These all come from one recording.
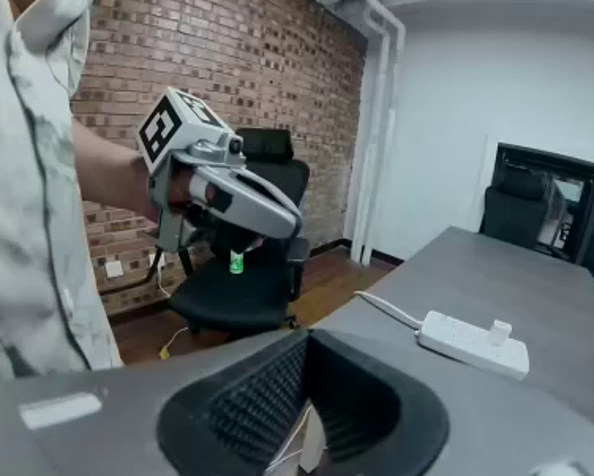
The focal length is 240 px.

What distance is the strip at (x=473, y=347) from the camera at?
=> approx. 1.2 feet
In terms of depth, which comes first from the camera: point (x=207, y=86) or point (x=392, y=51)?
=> point (x=207, y=86)
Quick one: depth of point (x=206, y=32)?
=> approx. 3.3 feet
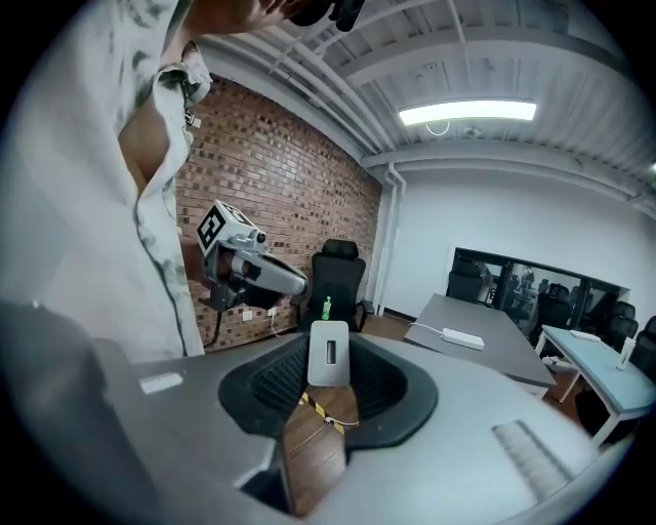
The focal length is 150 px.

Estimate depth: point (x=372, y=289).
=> approx. 8.8 feet
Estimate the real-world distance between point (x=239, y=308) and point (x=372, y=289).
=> approx. 7.1 feet
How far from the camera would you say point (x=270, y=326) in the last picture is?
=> approx. 4.6 feet
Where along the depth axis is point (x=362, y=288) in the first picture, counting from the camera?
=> approx. 6.2 feet
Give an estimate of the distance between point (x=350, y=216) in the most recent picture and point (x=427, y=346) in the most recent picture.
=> approx. 5.8 feet
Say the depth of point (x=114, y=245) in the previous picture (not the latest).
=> approx. 3.6 feet
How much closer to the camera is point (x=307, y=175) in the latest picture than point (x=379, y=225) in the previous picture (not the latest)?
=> 2.6 feet
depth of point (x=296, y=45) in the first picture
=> approx. 4.6 feet
